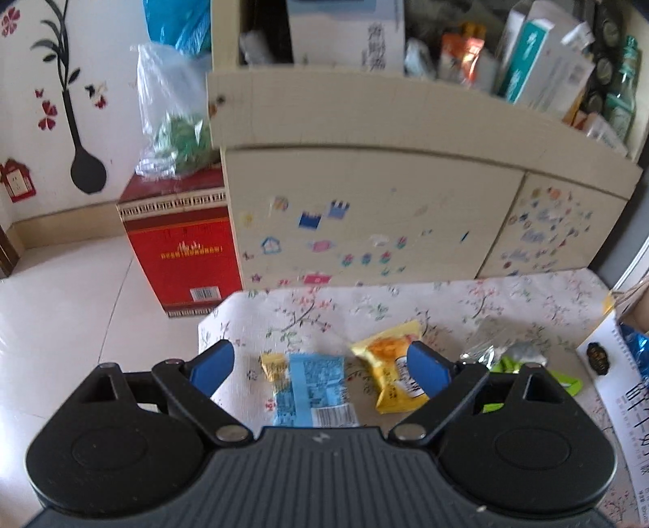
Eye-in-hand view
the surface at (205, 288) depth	55 centimeters
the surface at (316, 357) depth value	24 centimeters
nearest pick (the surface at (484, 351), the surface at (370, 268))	the surface at (484, 351)
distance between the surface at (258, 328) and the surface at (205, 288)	32 centimeters
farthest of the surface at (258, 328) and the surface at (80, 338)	the surface at (80, 338)
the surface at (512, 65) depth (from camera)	18 centimeters
